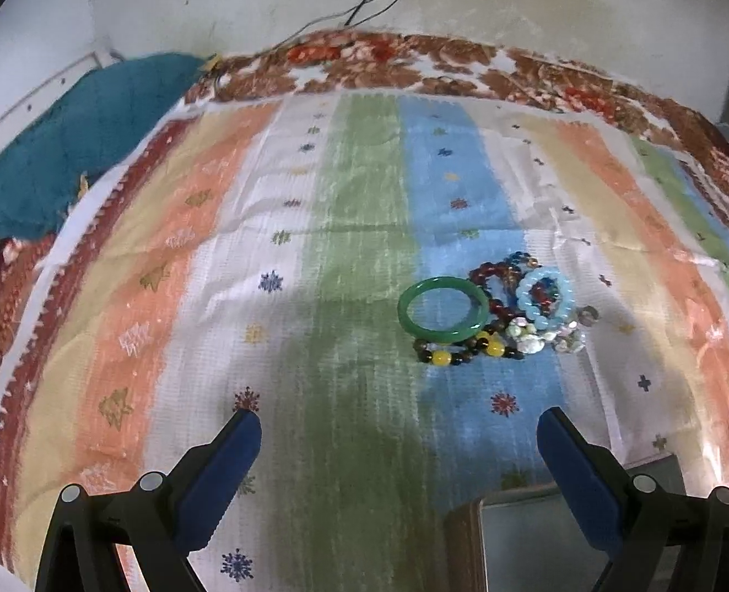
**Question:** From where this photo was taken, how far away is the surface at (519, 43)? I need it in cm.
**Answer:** Approximately 66.6 centimetres

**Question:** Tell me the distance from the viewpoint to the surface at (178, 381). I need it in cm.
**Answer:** Approximately 23.8 centimetres

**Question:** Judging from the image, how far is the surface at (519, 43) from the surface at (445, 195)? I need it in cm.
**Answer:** Approximately 72.4 centimetres

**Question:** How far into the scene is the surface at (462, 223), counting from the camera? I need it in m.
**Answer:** Approximately 0.345 metres

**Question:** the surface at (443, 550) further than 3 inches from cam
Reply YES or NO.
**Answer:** YES

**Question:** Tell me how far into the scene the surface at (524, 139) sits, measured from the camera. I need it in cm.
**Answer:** Approximately 46.6 centimetres

